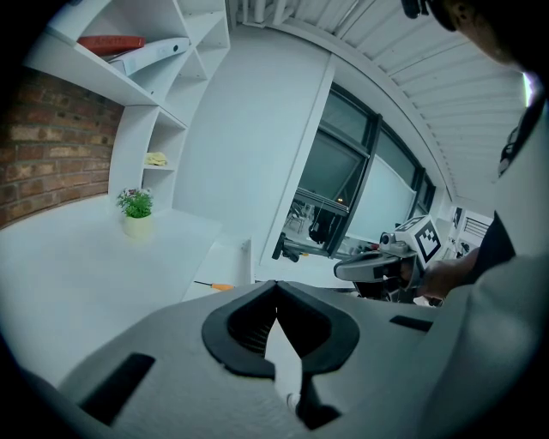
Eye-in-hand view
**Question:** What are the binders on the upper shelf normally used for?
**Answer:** They are normally used for storing and organising papers.

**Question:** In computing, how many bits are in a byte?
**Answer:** Eight bits

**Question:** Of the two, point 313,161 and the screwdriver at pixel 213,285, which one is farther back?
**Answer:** Point 313,161.

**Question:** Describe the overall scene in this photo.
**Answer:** This is a wide-angle view of an indoor room with a white desk, white shelving and a brick wall on the left, and dark-framed windows on the right. A gripper fills the bottom of the view, and part of a person is visible at the right edge, with a hand near another device that carries a black-and-white marker.

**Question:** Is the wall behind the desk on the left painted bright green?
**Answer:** No, the wall there is bare brick.

